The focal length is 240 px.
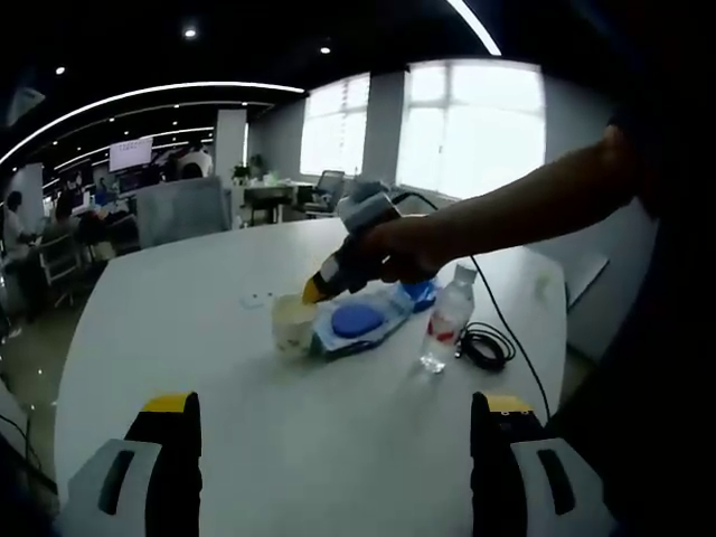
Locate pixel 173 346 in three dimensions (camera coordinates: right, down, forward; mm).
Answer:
(-308, 111, 322)

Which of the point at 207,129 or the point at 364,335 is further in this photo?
the point at 207,129

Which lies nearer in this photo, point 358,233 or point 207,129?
point 358,233

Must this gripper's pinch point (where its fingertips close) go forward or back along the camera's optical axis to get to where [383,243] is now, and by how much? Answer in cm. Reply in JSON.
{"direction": "forward", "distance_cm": 13.5}

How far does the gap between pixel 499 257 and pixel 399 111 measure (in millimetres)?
2285

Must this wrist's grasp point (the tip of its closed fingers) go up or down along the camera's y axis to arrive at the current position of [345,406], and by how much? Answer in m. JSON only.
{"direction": "down", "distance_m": 0.109}

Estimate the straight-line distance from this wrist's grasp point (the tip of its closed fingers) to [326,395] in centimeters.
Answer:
19.5

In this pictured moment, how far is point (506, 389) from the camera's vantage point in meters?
0.292

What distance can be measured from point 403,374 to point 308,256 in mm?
458

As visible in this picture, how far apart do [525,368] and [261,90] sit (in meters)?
5.315

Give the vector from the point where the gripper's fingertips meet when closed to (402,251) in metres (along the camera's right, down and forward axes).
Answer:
(0.060, -0.085, 0.128)

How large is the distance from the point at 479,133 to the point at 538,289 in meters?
1.860

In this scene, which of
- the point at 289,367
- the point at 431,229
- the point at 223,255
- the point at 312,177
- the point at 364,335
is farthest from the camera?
the point at 312,177

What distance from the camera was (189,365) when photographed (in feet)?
0.973

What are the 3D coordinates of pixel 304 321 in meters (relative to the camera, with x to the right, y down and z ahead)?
(-0.060, 0.052, 0.313)

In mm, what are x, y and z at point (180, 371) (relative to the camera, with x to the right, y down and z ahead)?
(-261, 138, 280)

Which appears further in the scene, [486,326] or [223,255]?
[223,255]

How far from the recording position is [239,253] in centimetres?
68.0

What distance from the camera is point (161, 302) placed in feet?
1.382

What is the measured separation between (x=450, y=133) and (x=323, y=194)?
1670 mm

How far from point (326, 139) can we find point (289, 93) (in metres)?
1.757

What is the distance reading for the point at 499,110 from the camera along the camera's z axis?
4.652ft

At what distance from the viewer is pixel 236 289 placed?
1.646 feet

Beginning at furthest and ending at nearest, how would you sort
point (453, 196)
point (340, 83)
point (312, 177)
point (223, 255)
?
1. point (312, 177)
2. point (340, 83)
3. point (453, 196)
4. point (223, 255)

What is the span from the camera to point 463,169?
1.954m

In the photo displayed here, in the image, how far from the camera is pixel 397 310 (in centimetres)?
46.4

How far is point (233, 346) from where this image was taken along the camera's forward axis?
0.349 meters
